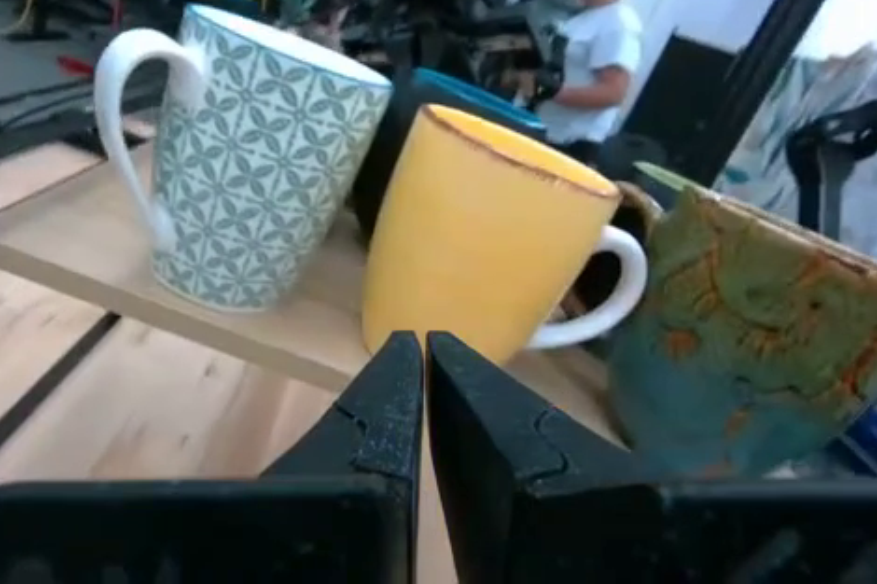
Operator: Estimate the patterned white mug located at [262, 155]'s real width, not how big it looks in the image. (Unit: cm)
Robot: Best guess: 10.2 centimetres.
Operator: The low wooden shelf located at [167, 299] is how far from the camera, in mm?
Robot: 259 millimetres, roughly.
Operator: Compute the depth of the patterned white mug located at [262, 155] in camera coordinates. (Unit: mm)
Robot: Maybe 227 millimetres.
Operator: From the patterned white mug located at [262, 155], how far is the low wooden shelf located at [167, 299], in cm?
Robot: Around 8.0 centimetres, point to point.
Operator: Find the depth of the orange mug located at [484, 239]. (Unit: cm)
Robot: Close to 23.3 centimetres.
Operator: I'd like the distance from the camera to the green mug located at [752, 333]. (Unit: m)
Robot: Estimated at 0.233 metres.
